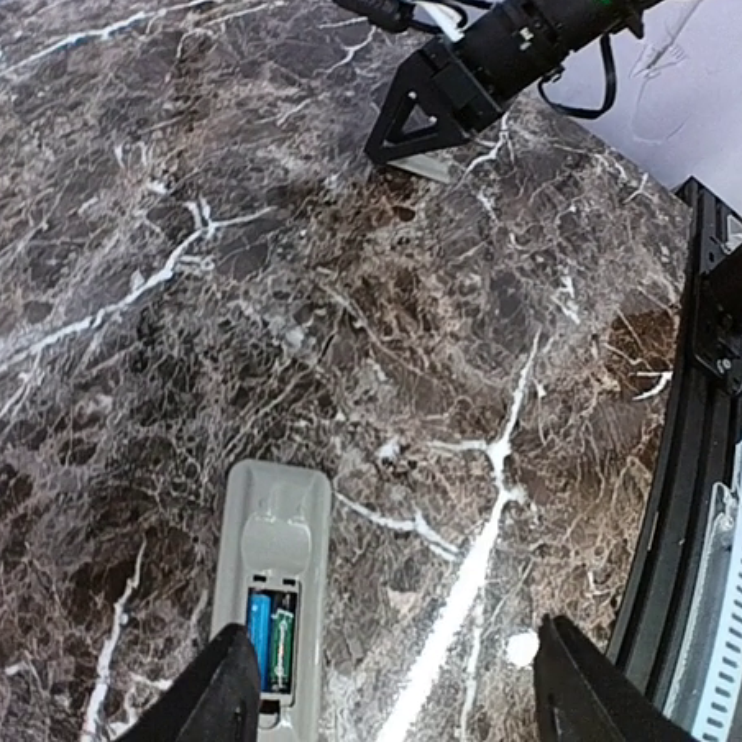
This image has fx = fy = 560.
**Where's the green-labelled battery near (284,618) relative to the claw, left or right?**
Left

**What distance is the green-labelled battery near (284,618) from the camera at?**
Around 21.7 cm

